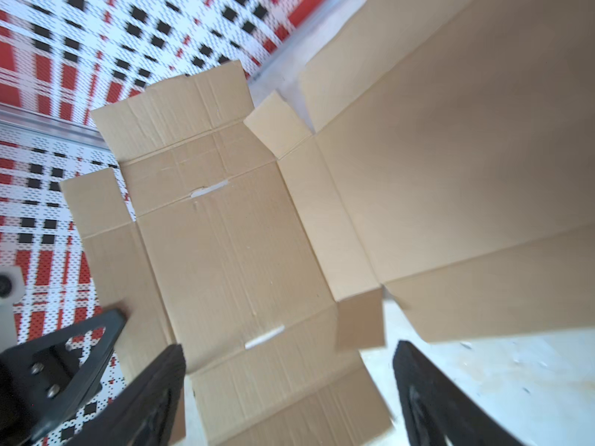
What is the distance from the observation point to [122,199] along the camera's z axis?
0.235m

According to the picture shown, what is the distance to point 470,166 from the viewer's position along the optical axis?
190 mm

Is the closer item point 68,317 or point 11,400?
point 11,400

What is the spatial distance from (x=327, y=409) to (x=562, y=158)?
9.26 inches

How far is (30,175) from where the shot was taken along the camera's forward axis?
19.94 inches

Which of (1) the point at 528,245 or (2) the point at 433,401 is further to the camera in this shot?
(1) the point at 528,245

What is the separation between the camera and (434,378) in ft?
0.244

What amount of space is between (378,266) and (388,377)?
8.8 cm

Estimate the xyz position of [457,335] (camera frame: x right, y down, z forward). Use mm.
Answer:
(115, 76, 187)

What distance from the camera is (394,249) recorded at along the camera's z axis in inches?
8.80

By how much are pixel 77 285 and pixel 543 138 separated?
2.522 feet

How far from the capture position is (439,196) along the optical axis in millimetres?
202

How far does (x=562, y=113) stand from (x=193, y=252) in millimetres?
289

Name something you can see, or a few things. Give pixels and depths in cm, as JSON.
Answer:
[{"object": "slotted lifted panel", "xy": [233, 251], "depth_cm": 24.6}]

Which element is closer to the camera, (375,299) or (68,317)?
(375,299)

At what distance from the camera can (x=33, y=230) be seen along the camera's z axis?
498 millimetres

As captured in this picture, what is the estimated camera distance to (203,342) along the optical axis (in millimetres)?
225

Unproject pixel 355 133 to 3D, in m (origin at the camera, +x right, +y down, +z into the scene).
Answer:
(0.053, -0.077, 0.231)
